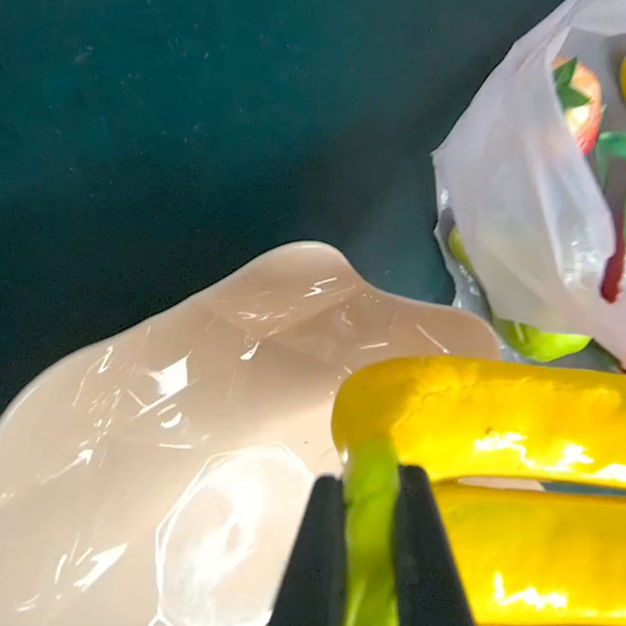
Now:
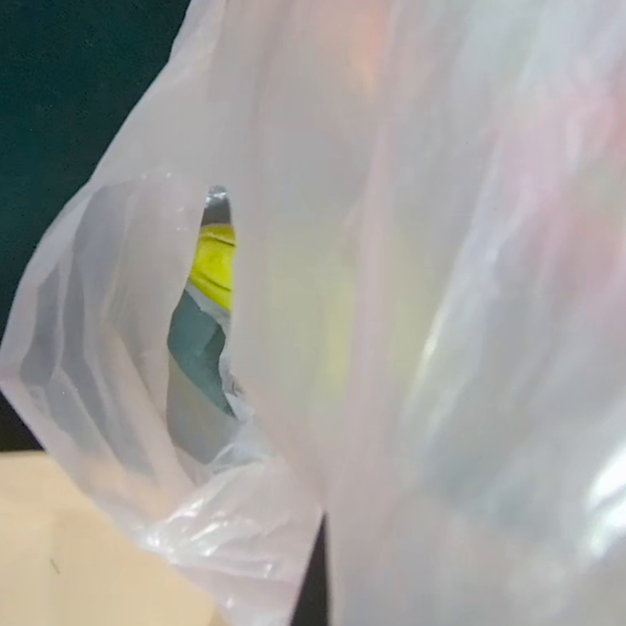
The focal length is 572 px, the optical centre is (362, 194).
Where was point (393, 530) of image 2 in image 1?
moved
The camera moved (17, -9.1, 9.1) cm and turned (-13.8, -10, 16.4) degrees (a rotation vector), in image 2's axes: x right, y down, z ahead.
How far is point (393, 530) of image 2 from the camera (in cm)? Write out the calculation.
Same point in image 1: it moved, so can't triangulate
Depth ≈ 7.9 cm
